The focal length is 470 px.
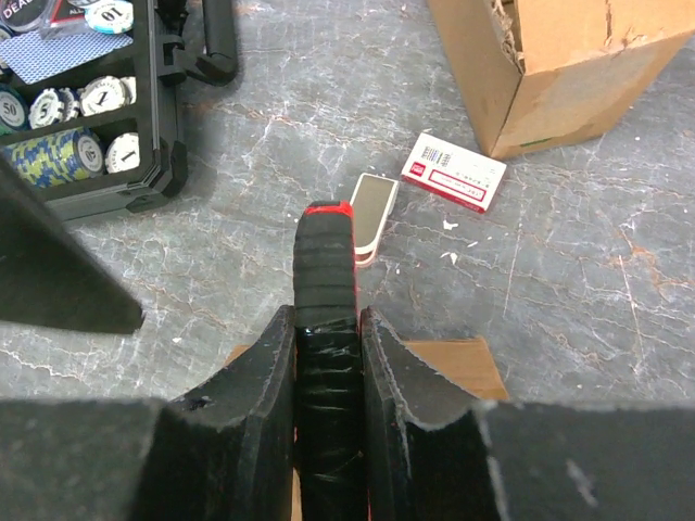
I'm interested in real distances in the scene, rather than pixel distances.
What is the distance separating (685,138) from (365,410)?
36.3 centimetres

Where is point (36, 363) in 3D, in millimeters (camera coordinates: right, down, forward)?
(-253, 83, 372)

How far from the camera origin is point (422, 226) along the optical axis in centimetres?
35.9

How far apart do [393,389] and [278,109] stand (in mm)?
353

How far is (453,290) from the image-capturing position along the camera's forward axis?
1.136 feet

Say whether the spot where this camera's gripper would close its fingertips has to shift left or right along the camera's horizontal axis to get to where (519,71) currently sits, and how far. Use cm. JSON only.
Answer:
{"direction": "right", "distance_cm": 9.6}

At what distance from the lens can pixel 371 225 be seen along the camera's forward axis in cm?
32.5

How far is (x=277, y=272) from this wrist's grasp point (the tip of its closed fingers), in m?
0.221

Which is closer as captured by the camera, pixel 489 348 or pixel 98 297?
pixel 98 297

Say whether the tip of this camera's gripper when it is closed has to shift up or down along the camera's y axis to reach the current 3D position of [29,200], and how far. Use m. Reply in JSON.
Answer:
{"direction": "up", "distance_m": 0.034}

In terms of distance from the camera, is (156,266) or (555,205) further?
(156,266)

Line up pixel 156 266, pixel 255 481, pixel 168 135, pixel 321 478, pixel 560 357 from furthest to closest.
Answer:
pixel 156 266 > pixel 168 135 > pixel 560 357 > pixel 321 478 > pixel 255 481

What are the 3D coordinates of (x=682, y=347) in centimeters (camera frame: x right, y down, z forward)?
(22.7, 5.9, 32.0)

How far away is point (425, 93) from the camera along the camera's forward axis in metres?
0.383

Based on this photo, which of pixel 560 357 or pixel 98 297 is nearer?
pixel 98 297

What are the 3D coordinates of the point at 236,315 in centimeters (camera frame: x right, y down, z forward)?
(-8.6, 4.2, 36.1)

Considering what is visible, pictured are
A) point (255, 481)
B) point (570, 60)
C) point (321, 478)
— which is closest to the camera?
point (255, 481)

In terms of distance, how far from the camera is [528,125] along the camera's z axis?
1.011 feet

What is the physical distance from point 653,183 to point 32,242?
38.4 cm

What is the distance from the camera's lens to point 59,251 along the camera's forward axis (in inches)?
5.24

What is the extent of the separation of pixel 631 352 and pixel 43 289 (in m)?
0.345

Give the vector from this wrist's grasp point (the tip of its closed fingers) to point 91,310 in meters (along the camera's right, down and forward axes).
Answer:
(-0.077, -0.001, -0.001)

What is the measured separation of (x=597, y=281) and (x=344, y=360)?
28.0cm

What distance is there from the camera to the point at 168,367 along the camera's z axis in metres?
0.359

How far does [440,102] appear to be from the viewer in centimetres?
38.0

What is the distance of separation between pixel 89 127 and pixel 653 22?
367mm

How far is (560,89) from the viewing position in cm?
27.0
